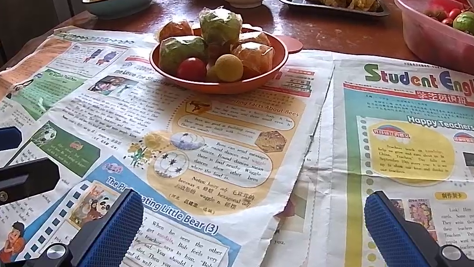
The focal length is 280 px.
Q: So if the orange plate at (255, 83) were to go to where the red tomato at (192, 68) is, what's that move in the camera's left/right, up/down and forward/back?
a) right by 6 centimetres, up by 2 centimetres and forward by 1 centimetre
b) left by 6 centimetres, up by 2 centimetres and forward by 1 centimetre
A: b
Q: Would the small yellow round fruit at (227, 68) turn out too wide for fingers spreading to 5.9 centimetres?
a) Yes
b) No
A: b
